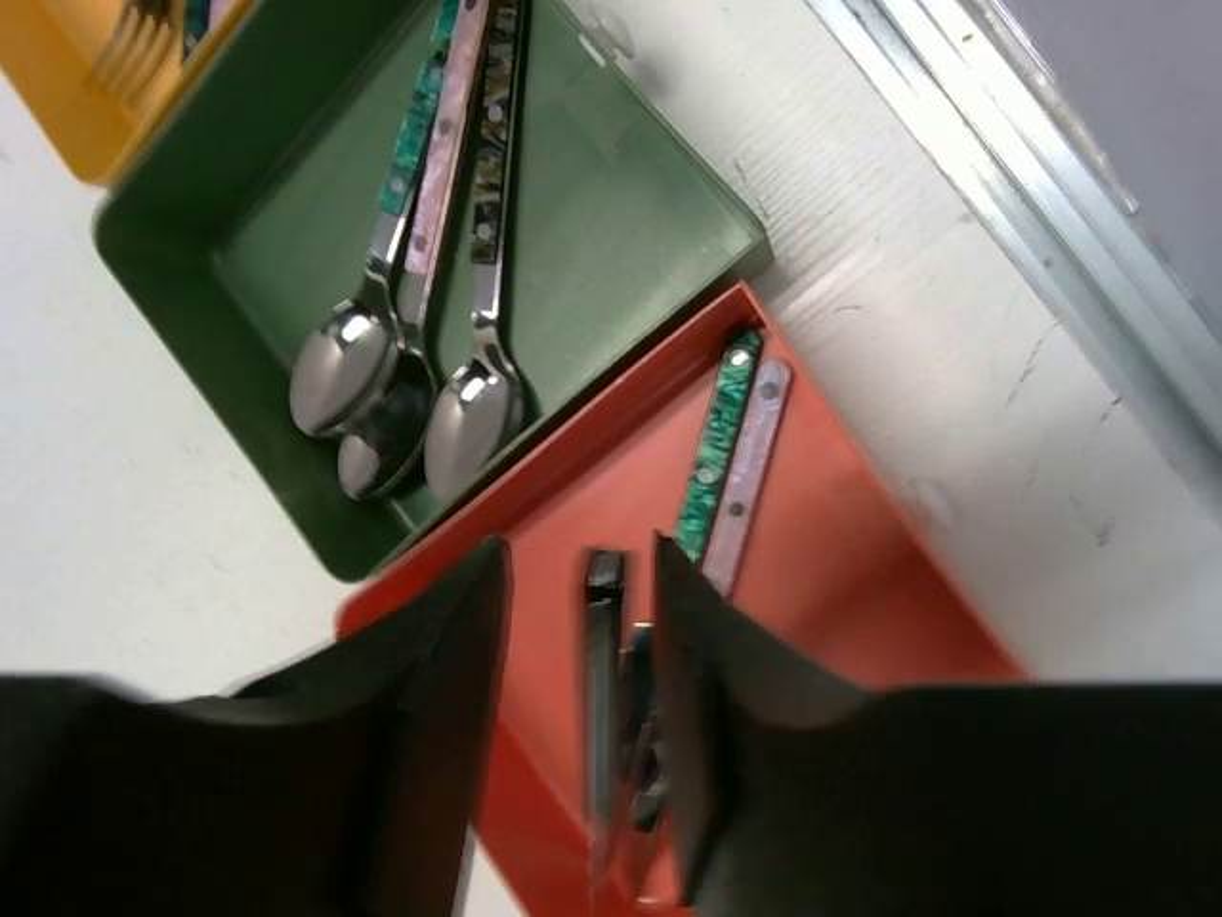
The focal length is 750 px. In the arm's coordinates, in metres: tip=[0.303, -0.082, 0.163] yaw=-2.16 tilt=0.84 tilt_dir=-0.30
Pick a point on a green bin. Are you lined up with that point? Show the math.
Green bin: at (592, 209)
Spot straight below the gripper: (708, 480)
Error right in the picture ~ -0.049 m
Error up in the picture ~ 0.106 m
Picture right, in the arm's axes = (cos(yaw), sin(yaw)) = (cos(-2.16), sin(-2.16)) = (-0.556, -0.831)
Picture up, in the arm's axes = (-sin(yaw), cos(yaw)) = (0.831, -0.556)
Move = error right * picture right + error up * picture up = -0.049 * (-0.556, -0.831) + 0.106 * (0.831, -0.556) = (0.115, -0.018) m
Target = tip + move = (0.303, -0.082) + (0.115, -0.018) = (0.418, -0.100) m
Distance to move = sqrt(0.115**2 + (-0.018)**2) = 0.116 m
Lined up (within 0.02 m)? 0.116 >= 0.02, so no
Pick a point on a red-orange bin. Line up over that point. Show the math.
Red-orange bin: at (841, 574)
Spot straight below the gripper: (708, 480)
Error right in the picture ~ 0.050 m
Error up in the picture ~ -0.035 m
Picture right, in the arm's axes = (cos(yaw), sin(yaw)) = (cos(-2.16), sin(-2.16)) = (-0.556, -0.831)
Picture up, in the arm's axes = (-sin(yaw), cos(yaw)) = (0.831, -0.556)
Move = error right * picture right + error up * picture up = 0.050 * (-0.556, -0.831) + (-0.035) * (0.831, -0.556) = (-0.057, -0.022) m
Target = tip + move = (0.303, -0.082) + (-0.057, -0.022) = (0.246, -0.104) m
Distance to move = sqrt((-0.057)**2 + (-0.022)**2) = 0.061 m
Lined up already (within 0.02 m)? 0.061 >= 0.02, so no
